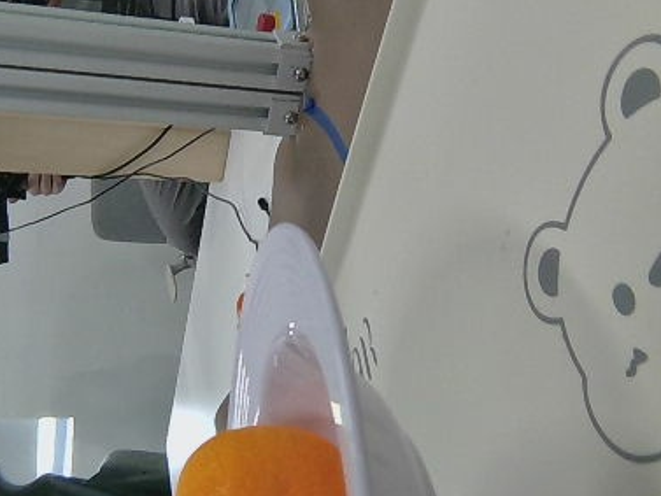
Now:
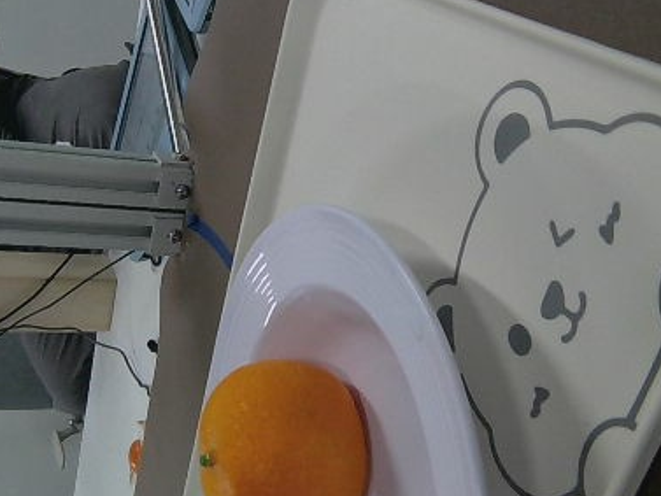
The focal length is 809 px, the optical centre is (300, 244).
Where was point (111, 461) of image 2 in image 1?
[220, 308]
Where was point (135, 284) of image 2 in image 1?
[248, 144]
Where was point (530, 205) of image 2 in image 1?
[651, 168]
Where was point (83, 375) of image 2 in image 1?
[196, 221]
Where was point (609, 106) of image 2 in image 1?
out of view
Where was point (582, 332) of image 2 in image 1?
out of view
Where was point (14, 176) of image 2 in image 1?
[139, 56]
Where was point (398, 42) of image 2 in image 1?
out of view
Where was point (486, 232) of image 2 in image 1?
[603, 185]
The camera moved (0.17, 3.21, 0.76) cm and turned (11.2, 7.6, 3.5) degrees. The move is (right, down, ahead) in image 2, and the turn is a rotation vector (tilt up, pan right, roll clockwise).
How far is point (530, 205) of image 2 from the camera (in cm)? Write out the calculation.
Same point in image 1: (651, 168)
Lens distortion: small
With the camera's turn undone = (651, 168) rotated by (-11.2, -7.6, -3.5) degrees = (529, 309)
Parallax in y = 309 - 205 = 104 px
Pixels from centre = 309 - 244 = 65 px
Depth = (focal length · move down - pixels from centre · move ahead) / parallax = (809 · 3.21 - 65 · 0.76) / 104 = (2596.89 - 49.4) / 104 = 2547.49 / 104 = 24.5 cm
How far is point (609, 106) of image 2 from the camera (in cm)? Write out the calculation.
Same point in image 1: out of view, so can't triangulate
Depth ≈ 21.8 cm
